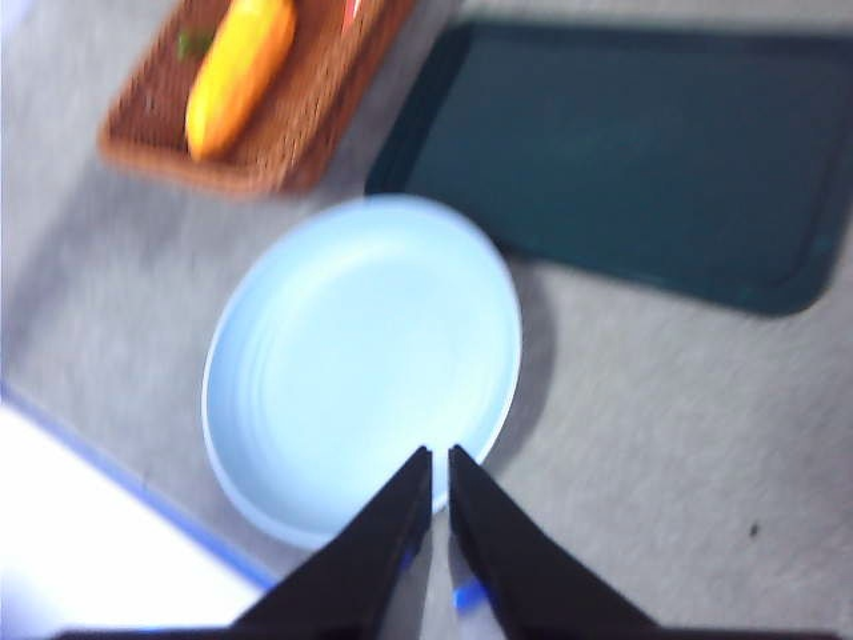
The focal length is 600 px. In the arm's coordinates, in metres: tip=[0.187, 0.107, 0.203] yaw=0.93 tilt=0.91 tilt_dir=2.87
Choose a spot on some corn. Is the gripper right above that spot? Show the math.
Corn: at (241, 74)
Spot straight below the gripper: (605, 545)
Error right in the picture ≈ -0.214 m
Error up in the picture ≈ 0.327 m
Picture right, in the arm's axes = (cos(yaw), sin(yaw)) = (cos(0.93), sin(0.93)) = (0.598, 0.802)
Picture up, in the arm's axes = (-sin(yaw), cos(yaw)) = (-0.802, 0.598)
Move = error right · picture right + error up · picture up = -0.214 · (0.598, 0.802) + 0.327 · (-0.802, 0.598) = (-0.390, 0.024) m
Target = tip + move = (0.187, 0.107) + (-0.390, 0.024) = (-0.203, 0.131) m
Length of the move = √((-0.390)² + 0.024²) = 0.391 m
Lined up (within 0.02 m)? 0.391 ≥ 0.02, so no
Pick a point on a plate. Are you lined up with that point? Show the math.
Plate: at (361, 362)
Spot straight below the gripper: (605, 545)
Error right in the picture ≈ -0.126 m
Error up in the picture ≈ 0.104 m
Picture right, in the arm's axes = (cos(yaw), sin(yaw)) = (cos(0.93), sin(0.93)) = (0.598, 0.802)
Picture up, in the arm's axes = (-sin(yaw), cos(yaw)) = (-0.802, 0.598)
Move = error right · picture right + error up · picture up = -0.126 · (0.598, 0.802) + 0.104 · (-0.802, 0.598) = (-0.159, -0.039) m
Target = tip + move = (0.187, 0.107) + (-0.159, -0.039) = (0.028, 0.068) m
Length of the move = √((-0.159)² + (-0.039)²) = 0.164 m
Lined up (within 0.02 m)? 0.164 ≥ 0.02, so no
